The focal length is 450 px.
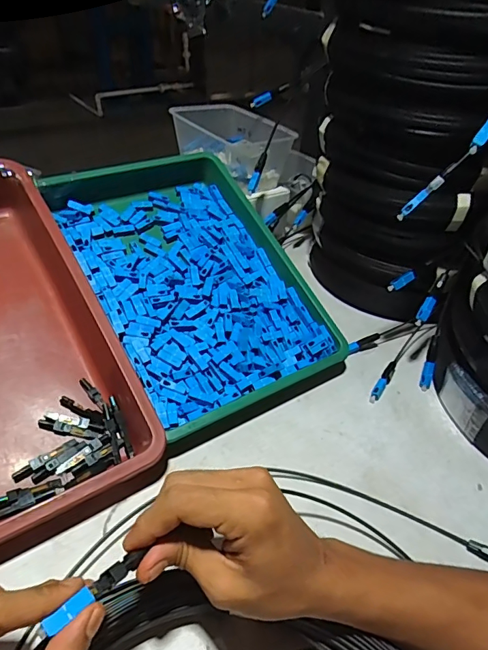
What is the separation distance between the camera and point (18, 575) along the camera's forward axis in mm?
310

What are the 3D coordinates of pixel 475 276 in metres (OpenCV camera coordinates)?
(0.214, -0.044, 0.427)

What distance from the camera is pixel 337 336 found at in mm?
495

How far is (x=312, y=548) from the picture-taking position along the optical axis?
9.94 inches

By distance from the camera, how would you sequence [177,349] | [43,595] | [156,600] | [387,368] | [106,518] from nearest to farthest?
[43,595]
[156,600]
[106,518]
[177,349]
[387,368]

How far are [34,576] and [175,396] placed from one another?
18.1cm

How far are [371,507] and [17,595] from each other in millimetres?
278

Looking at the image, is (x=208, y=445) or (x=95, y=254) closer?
(x=208, y=445)

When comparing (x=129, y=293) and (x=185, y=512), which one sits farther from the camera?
(x=129, y=293)

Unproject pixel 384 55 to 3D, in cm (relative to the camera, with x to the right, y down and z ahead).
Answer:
(12.4, -23.7, 43.0)

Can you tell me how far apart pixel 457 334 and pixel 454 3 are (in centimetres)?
27.6

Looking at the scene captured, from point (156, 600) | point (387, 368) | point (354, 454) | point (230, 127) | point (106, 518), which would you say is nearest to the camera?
point (156, 600)

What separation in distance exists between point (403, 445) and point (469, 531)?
9.5 centimetres

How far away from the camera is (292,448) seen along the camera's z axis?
0.415 m

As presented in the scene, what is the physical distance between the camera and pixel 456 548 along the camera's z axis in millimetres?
343

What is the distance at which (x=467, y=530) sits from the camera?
354 mm

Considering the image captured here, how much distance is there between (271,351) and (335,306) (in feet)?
0.556

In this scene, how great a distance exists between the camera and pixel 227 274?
0.521 metres

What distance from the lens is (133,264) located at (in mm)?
500

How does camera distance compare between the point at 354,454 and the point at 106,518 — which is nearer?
the point at 106,518

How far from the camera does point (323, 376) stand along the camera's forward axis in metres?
0.495

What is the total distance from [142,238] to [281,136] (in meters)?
0.261

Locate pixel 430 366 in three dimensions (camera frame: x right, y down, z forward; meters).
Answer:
(0.199, 0.046, 0.481)
